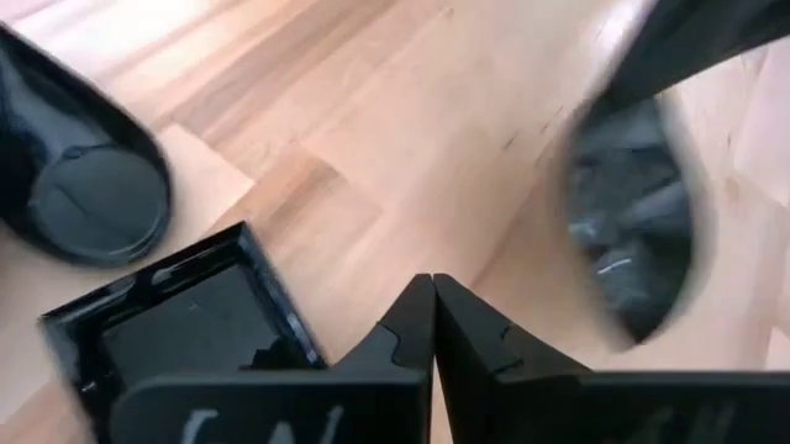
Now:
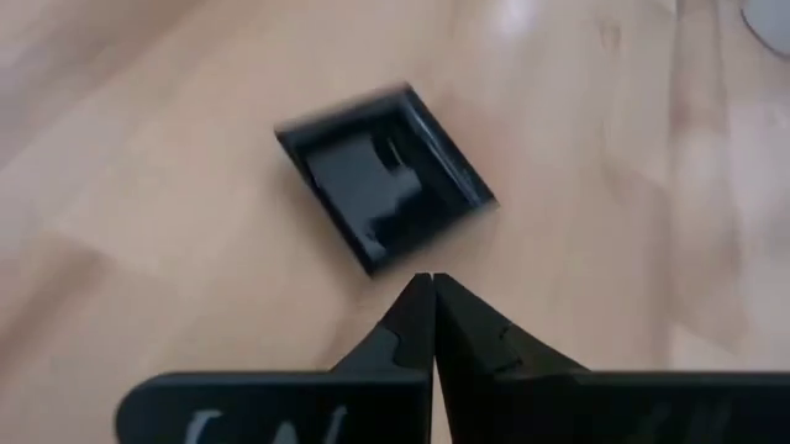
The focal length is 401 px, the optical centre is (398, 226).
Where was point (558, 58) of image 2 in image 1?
[698, 75]
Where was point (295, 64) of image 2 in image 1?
[473, 51]
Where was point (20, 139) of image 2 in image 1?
[289, 81]
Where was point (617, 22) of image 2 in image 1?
[766, 46]
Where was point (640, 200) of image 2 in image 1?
[759, 216]
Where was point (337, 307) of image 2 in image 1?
[490, 245]
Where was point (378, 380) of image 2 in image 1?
on the gripper
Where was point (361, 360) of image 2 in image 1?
on the gripper
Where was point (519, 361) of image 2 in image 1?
on the gripper
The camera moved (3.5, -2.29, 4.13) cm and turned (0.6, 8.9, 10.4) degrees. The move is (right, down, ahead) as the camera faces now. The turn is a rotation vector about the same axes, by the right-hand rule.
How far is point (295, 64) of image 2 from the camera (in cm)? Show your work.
Same point in image 1: (473, 51)
Lens distortion: small
Without the rotation = (473, 51) rotated by (-0.6, -8.9, -10.4) degrees = (378, 53)
Shift in x = 378 - 295 = 83 px
Pixels from centre = 378 - 398 = -20 px
Depth = (focal length * move right - pixels from centre * move ahead) / shift = (401 * 3.5 - (-20) * 4.13) / 83 = (1403.5 - (-82.6)) / 83 = 1486.1 / 83 = 17.9 cm
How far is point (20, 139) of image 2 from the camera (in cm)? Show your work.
Same point in image 1: (289, 81)
Lens distortion: small
Without the rotation = (289, 81) rotated by (-0.6, -8.9, -10.4) degrees = (193, 106)
Shift in x = 193 - 20 = 173 px
Pixels from centre = 193 - 398 = -205 px
Depth = (focal length * move right - pixels from centre * move ahead) / shift = (401 * 3.5 - (-205) * 4.13) / 173 = (1403.5 - (-846.65)) / 173 = 2250.15 / 173 = 13.0 cm
